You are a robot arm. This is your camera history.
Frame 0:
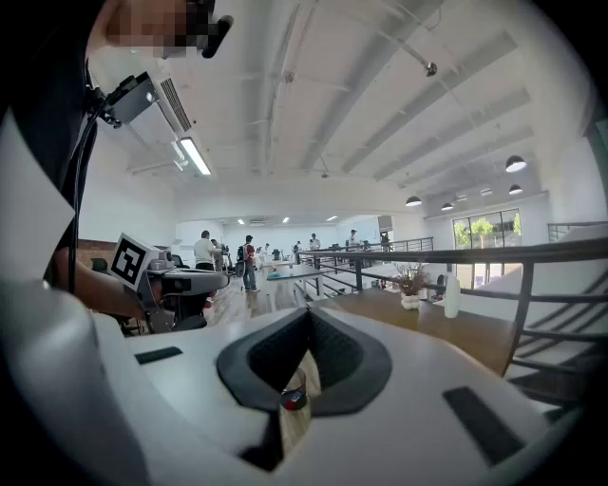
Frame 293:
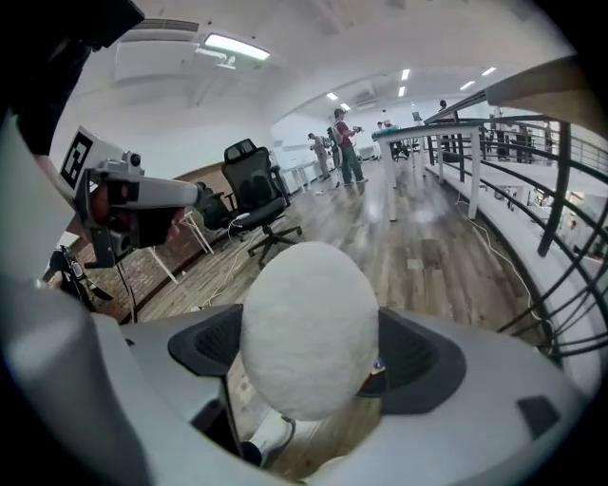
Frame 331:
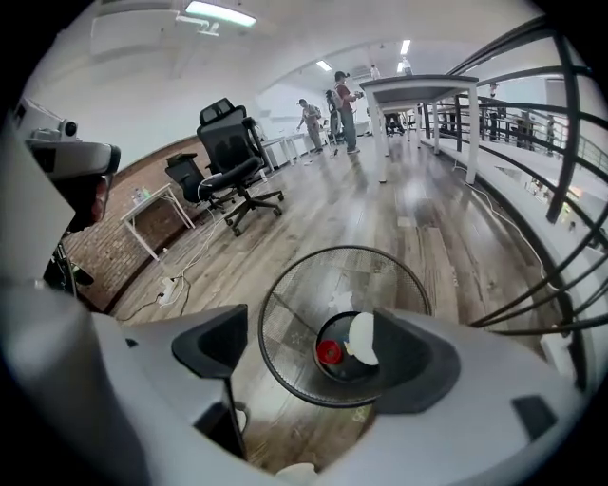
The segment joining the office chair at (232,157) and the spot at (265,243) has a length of 0.9m.
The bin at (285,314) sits 0.5m from the camera.
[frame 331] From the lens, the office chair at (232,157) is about 1.1m away.
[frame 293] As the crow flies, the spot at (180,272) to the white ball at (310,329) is 2.9m.
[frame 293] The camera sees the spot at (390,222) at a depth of 1.2m.
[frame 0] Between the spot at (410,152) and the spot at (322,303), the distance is 5.1m.
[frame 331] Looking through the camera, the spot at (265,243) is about 0.9m away.
